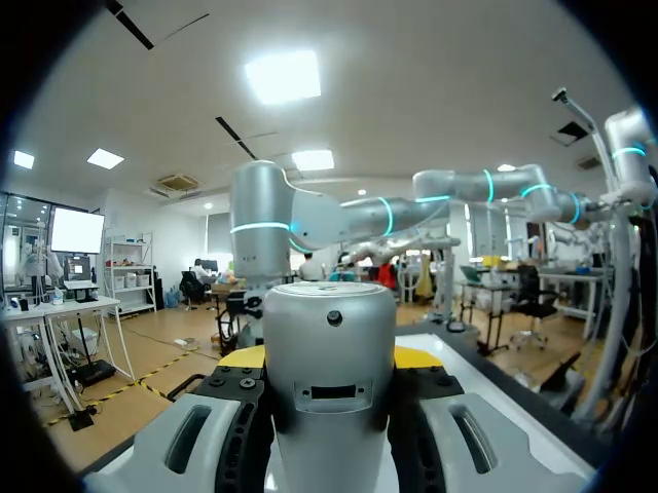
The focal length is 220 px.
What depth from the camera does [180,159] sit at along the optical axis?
2.499 m

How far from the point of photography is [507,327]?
2278 millimetres

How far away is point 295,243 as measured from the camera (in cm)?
41.7

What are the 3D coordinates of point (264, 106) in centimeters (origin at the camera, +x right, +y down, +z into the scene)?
(-72.8, -155.5, 181.7)

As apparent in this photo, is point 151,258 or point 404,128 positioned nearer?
point 404,128

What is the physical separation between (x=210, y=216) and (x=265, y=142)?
3.500 metres

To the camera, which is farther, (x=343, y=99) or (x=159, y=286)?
(x=159, y=286)

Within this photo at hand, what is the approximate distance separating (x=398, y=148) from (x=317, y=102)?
151.1cm

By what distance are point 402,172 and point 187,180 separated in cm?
406.6

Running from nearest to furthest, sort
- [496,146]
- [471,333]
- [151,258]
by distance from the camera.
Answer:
[471,333]
[496,146]
[151,258]

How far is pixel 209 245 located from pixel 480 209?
22.397 ft

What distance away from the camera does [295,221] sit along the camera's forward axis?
1.268ft

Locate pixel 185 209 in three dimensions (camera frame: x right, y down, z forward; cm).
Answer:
(-378.7, -115.5, 453.9)

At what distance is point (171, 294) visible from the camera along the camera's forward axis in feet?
13.283

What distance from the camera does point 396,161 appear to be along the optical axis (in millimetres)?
3338

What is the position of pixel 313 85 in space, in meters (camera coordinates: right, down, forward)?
(-0.190, -1.526, 1.530)

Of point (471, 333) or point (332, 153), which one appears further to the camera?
point (332, 153)

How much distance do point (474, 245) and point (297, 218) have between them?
519.2 centimetres

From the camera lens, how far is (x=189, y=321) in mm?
3105

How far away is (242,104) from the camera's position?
67.22 inches

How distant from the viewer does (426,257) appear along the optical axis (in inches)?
160.67

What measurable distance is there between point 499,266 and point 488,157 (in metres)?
2.223

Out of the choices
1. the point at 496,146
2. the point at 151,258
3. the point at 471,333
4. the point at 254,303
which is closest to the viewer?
the point at 254,303
